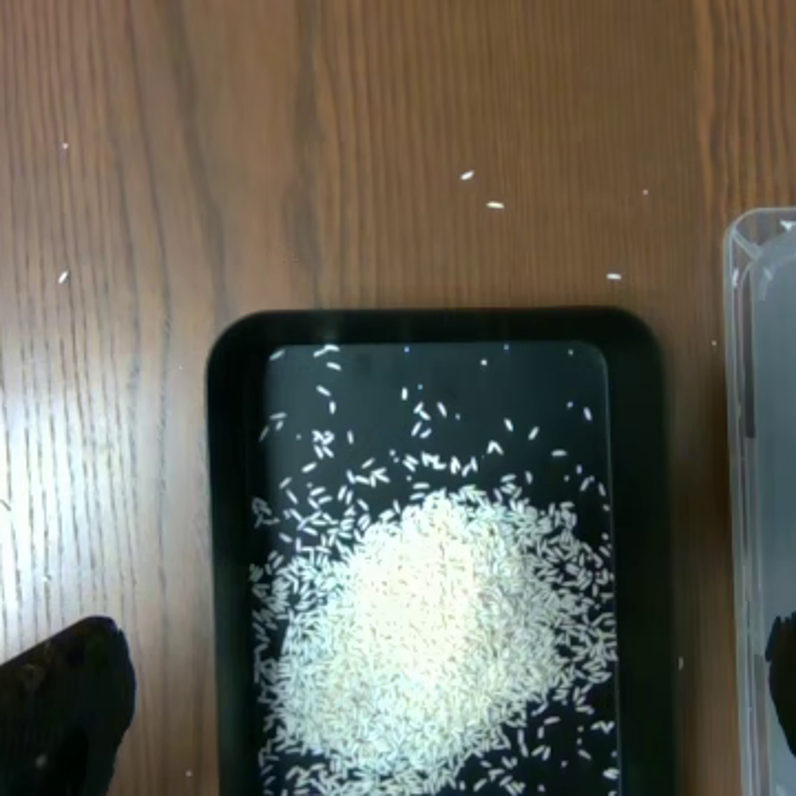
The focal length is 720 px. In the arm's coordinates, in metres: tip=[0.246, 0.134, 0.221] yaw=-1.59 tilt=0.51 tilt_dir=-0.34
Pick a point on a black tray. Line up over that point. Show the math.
Black tray: pixel (525, 361)
Spot straight below the gripper: (353, 485)
Error right in the image ≈ 0.079 m
Error up in the image ≈ 0.059 m
Image right, in the arm's axes = (cos(yaw), sin(yaw)) = (cos(-1.59), sin(-1.59)) = (-0.019, -1.000)
Image up, in the arm's axes = (-sin(yaw), cos(yaw)) = (1.000, -0.019)
Move = error right × image right + error up × image up = 0.079 × (-0.019, -1.000) + 0.059 × (1.000, -0.019) = (0.057, -0.080) m
Target = tip + move = (0.246, 0.134) + (0.057, -0.080) = (0.303, 0.054) m
Distance to move = √(0.057² + (-0.080)²) = 0.098 m
Lined up before moving (within 0.02 m)? 0.098 ≥ 0.02, so no
